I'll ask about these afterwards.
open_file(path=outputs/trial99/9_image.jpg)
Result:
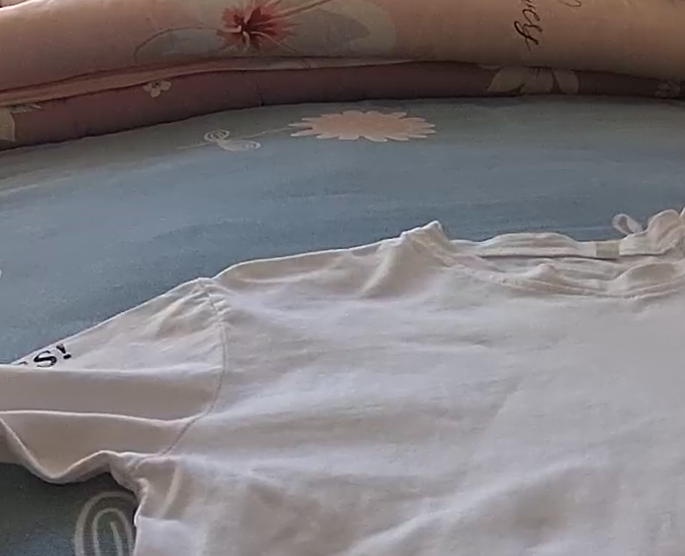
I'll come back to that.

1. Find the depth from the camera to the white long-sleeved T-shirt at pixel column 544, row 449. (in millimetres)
approx. 253 millimetres
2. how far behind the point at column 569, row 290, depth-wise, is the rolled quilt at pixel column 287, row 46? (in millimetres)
approx. 490 millimetres
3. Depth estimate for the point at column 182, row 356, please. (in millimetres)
approx. 324 millimetres
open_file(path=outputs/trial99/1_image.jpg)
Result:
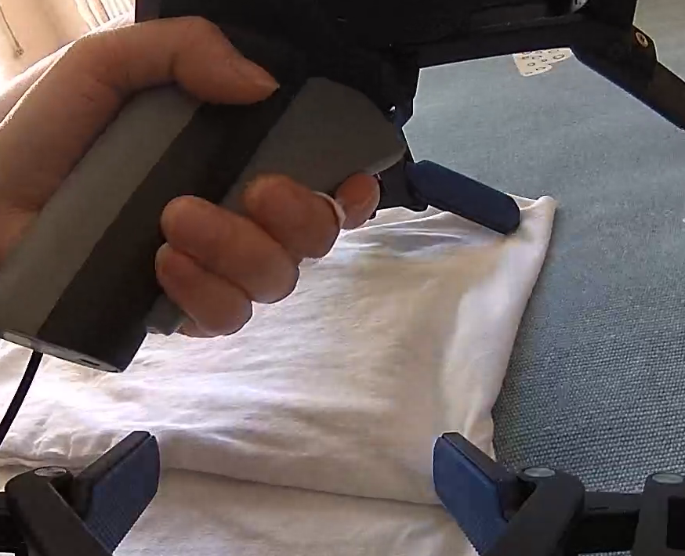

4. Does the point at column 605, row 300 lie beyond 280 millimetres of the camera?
nope
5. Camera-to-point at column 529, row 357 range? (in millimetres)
approx. 189 millimetres
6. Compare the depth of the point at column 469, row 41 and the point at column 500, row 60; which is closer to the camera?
the point at column 469, row 41
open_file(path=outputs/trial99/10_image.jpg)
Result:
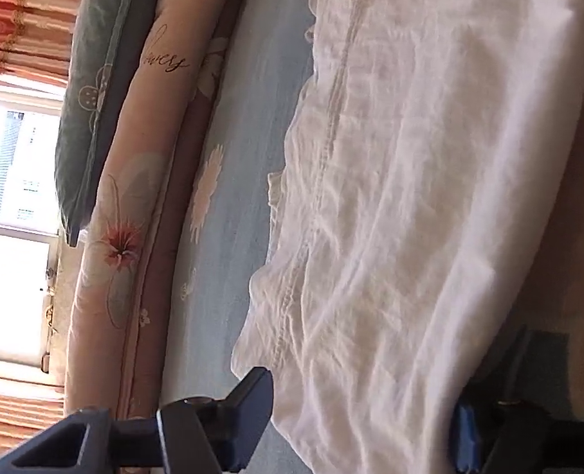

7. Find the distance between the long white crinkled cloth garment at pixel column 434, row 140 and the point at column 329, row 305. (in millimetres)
approx. 99 millimetres
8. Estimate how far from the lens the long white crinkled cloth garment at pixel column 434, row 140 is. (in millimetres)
approx. 184 millimetres
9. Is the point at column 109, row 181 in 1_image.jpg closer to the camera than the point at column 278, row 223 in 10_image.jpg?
yep
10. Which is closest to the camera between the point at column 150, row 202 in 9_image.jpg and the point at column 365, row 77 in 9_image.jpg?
the point at column 150, row 202 in 9_image.jpg
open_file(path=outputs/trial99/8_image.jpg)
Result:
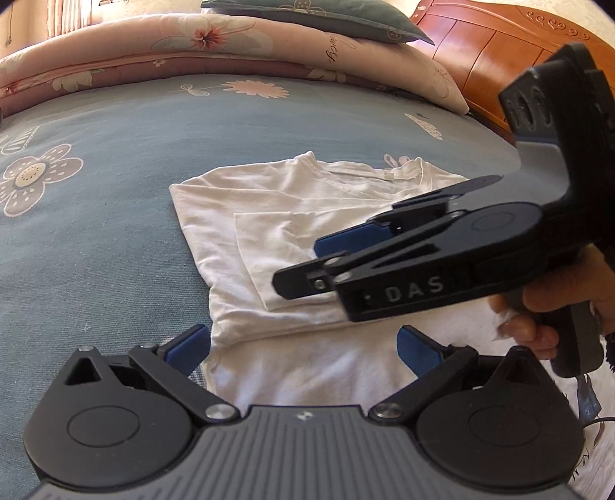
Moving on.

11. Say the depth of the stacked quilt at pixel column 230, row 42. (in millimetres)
approx. 543 millimetres
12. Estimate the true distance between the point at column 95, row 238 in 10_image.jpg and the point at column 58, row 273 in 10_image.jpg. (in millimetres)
approx. 1677 millimetres
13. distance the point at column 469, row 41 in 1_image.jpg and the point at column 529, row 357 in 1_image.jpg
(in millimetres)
approx. 103 millimetres
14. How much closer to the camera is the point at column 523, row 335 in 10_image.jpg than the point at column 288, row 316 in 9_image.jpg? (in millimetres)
223 millimetres
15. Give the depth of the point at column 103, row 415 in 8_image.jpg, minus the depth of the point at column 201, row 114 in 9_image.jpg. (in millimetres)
-848 millimetres
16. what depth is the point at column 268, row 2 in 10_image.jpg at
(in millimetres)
approx. 594 millimetres
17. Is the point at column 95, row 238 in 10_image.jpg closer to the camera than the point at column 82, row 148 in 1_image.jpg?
nope
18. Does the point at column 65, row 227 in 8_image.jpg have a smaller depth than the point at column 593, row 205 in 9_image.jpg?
yep
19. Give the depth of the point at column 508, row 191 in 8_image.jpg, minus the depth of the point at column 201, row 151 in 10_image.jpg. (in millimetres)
-723 millimetres
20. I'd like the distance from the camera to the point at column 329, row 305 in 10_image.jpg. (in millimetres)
approx. 238 millimetres
